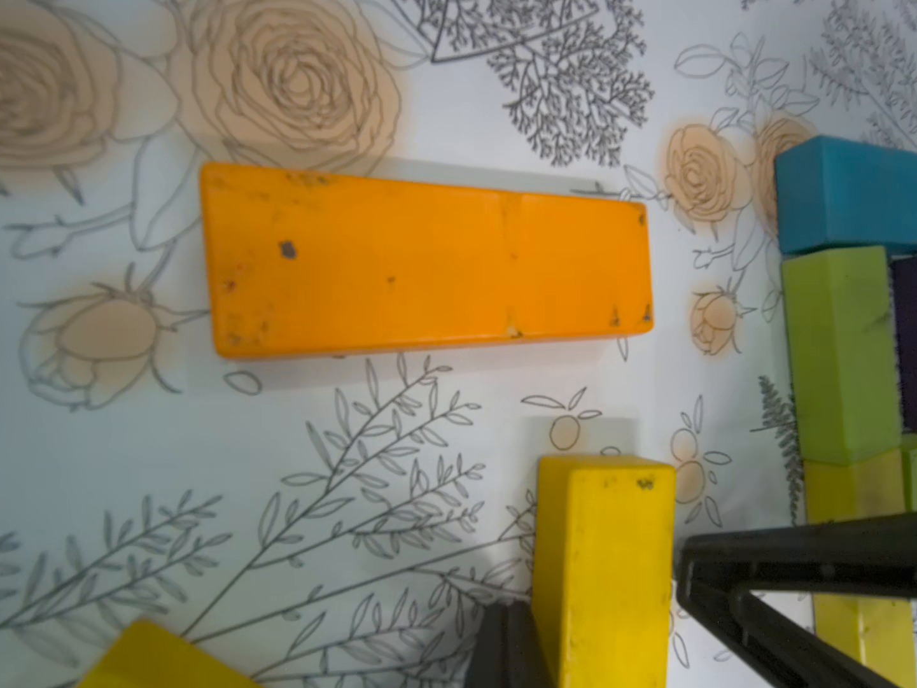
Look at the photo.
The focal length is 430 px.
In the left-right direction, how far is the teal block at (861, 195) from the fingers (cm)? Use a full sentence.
In the left-right direction, the teal block at (861, 195) is displaced from the claw by 10.9 centimeters right.
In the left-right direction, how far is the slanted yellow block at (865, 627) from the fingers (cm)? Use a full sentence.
In the left-right direction, the slanted yellow block at (865, 627) is displaced from the claw by 11.1 centimeters right.
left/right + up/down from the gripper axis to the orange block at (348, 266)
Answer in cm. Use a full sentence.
The sideways and vertical offset from the gripper's axis to the orange block at (348, 266) is 2.6 centimeters left and 7.1 centimeters up.
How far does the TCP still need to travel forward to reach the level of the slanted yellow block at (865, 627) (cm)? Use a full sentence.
Moving straight along its axis, the tool tip reaches the level of the slanted yellow block at (865, 627) after 2.2 centimeters.
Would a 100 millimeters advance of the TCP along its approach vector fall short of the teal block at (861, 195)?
No.
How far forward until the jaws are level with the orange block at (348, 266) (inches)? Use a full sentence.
The forward distance from the fingertips along the gripper's axis to the orange block at (348, 266) is 0.5 inches.
